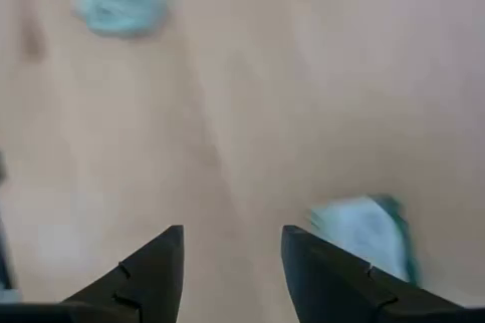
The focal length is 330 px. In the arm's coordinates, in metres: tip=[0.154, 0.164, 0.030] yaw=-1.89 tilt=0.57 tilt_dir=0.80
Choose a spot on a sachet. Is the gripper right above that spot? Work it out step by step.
Sachet: pixel (367, 238)
Where the gripper would land: (282, 208)
Error right in the image: about 0.038 m
Error up in the image: about -0.009 m
Image right, in the arm's axes = (cos(yaw), sin(yaw)) = (cos(-1.89), sin(-1.89)) = (-0.314, -0.949)
Image up, in the arm's axes = (-sin(yaw), cos(yaw)) = (0.949, -0.314)
Move = error right * image right + error up * image up = 0.038 * (-0.314, -0.949) + (-0.009) * (0.949, -0.314) = (-0.020, -0.033) m
Goal = tip + move = (0.154, 0.164) + (-0.020, -0.033) = (0.134, 0.131) m
Length of the move = sqrt((-0.020)^2 + (-0.033)^2) = 0.039 m
Lined up (within 0.02 m)? 0.039 >= 0.02, so no
